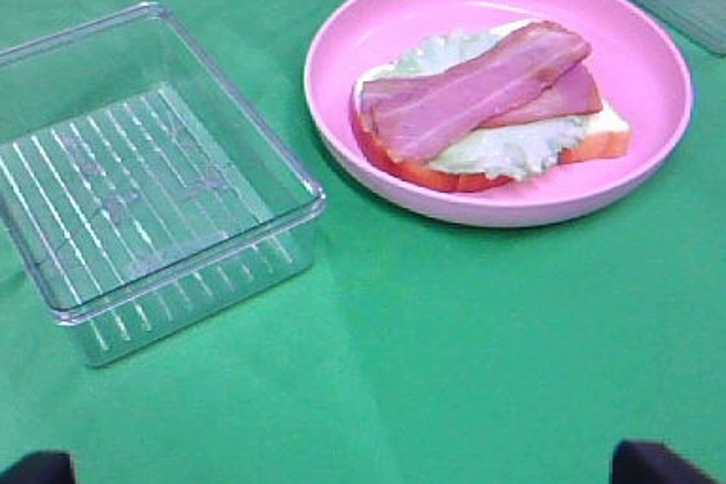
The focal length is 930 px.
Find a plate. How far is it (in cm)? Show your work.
Location: (638, 67)
Edge pixels: (305, 94), (691, 94)
Span in pixels = 691 - 305 = 386 px
Real span ≈ 21.0 cm
Distance = focal length × real span / span in pixels = 930 × 21.0 / 386 = 50.6 cm
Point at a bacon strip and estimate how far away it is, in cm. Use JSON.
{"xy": [420, 120], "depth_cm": 49.4}
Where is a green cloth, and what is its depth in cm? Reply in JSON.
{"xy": [345, 483], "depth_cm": 39.2}
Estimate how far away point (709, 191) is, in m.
0.499
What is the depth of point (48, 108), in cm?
53.7
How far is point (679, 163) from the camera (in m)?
0.513
